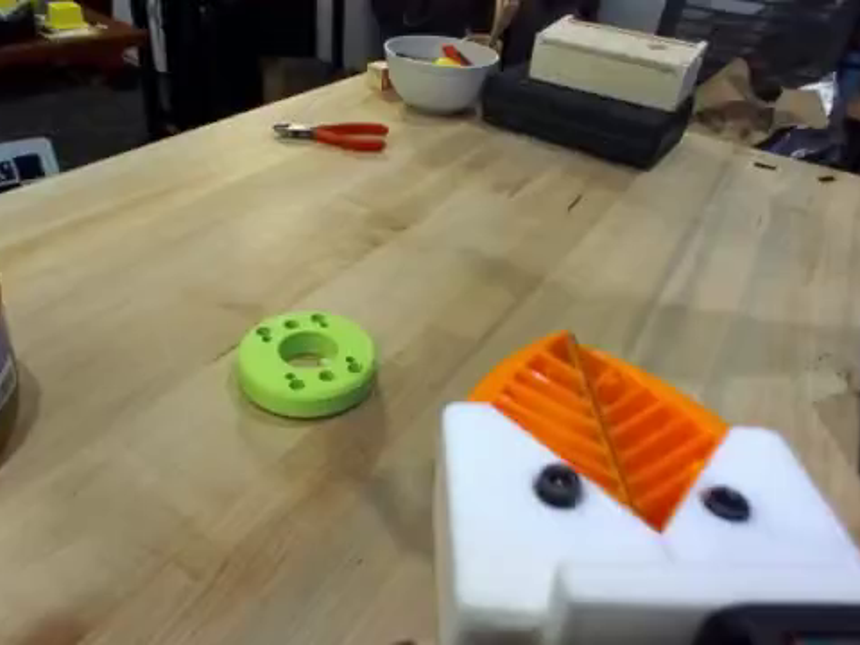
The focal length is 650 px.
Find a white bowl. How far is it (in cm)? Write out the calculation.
Position in the image: (439, 72)
Edge pixels: (389, 71), (484, 77)
Size in the image = sqrt((484 - 389)^2 + (77 - 71)^2) = 95 px
Actual size: about 12.3 cm
Distance from the camera = focal length * actual size / size in the image = 650 * 12.3 / 95 = 84.2 cm
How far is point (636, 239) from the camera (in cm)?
62.3
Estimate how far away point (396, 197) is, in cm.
65.5
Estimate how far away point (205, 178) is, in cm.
65.8
